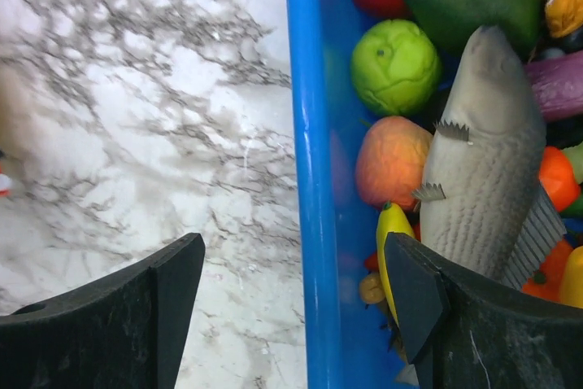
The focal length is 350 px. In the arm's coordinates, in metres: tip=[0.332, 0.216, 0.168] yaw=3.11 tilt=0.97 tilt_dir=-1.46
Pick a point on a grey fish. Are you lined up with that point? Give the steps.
Grey fish: pixel (491, 221)
Spot straight below the gripper: (306, 237)
Error right in the image ≈ 0.095 m
Error up in the image ≈ 0.007 m
Image right, in the arm's axes = (cos(yaw), sin(yaw)) = (cos(3.11), sin(3.11)) = (-1.000, 0.032)
Image up, in the arm's axes = (-sin(yaw), cos(yaw)) = (-0.032, -1.000)
Move = error right × image right + error up × image up = 0.095 × (-1.000, 0.032) + 0.007 × (-0.032, -1.000) = (-0.095, -0.004) m
New position = tip + move = (0.332, 0.216) + (-0.095, -0.004) = (0.237, 0.212) m
Distance to move = √((-0.095)² + (-0.004)²) = 0.095 m
Lined up (within 0.02 m)? 0.095 ≥ 0.02, so no
